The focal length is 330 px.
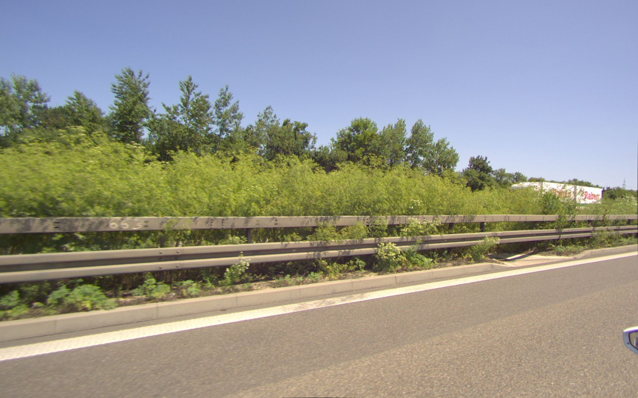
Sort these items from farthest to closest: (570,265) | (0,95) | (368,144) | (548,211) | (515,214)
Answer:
1. (368,144)
2. (0,95)
3. (548,211)
4. (515,214)
5. (570,265)

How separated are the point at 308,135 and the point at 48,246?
33.7 m

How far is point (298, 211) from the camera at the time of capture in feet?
20.1

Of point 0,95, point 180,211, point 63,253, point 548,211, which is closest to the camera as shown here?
point 63,253

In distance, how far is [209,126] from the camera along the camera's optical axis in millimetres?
34091

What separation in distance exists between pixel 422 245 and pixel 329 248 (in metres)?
2.45

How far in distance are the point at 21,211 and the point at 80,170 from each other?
911mm

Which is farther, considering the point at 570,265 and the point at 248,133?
the point at 248,133

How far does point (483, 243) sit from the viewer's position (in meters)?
8.09

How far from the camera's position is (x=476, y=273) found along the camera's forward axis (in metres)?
6.90

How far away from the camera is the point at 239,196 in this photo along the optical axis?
5424mm

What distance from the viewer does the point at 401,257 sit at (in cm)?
686

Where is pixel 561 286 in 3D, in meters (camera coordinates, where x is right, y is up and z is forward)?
(4.36, -1.49, 5.95)

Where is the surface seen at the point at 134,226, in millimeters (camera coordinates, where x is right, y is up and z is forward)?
(-2639, -333, 4613)

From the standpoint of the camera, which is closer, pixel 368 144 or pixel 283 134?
pixel 283 134

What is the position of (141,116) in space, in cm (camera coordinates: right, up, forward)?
(-1540, 702, 2797)

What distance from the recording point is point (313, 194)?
6198 millimetres

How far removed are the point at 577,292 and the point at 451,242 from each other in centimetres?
259

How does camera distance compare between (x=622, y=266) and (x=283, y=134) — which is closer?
(x=622, y=266)

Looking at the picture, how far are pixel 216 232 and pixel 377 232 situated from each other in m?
3.15

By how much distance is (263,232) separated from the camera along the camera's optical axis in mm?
6061

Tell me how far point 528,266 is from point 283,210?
6008 mm

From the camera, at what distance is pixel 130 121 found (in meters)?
29.5
